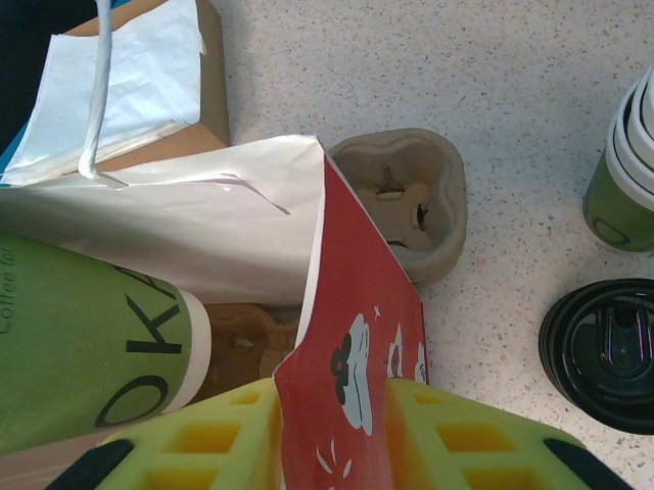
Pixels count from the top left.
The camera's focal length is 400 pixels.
Which sideways direction, left or right, would bring the gripper nearer to the cup as the camera sees it?
Answer:
left
In standard pixel coordinates, does the cup have a larger x-coordinate than the lid?
Answer:
no
If someone wants the gripper to touch the lid, which way, right or left, should they move it in the camera's view?
Answer:
right
Suppose scene points in front of the lens get negative z values. Which object's z is the minimum of the two, the cup or the lid?
Answer:
the lid
